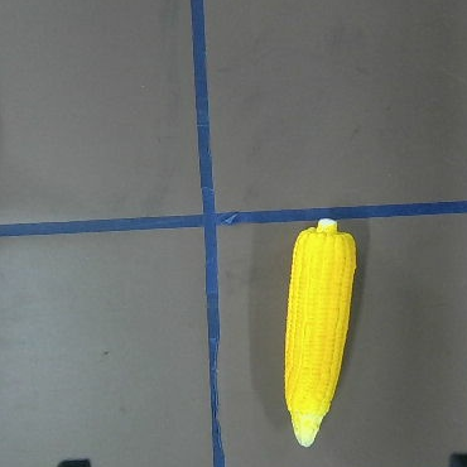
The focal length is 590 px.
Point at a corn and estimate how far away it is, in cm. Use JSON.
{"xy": [322, 335], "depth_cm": 45.9}
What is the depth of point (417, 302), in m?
0.502
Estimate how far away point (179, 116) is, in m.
0.473
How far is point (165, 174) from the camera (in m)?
0.480
